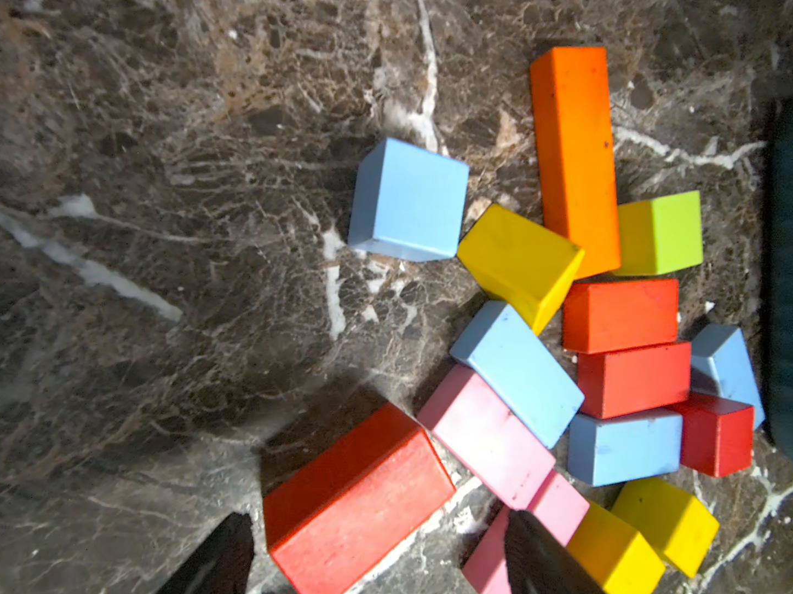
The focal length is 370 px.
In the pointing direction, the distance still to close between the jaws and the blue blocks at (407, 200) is 6 cm.
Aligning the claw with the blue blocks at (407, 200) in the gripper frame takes 1 cm to the right and 7 cm up.
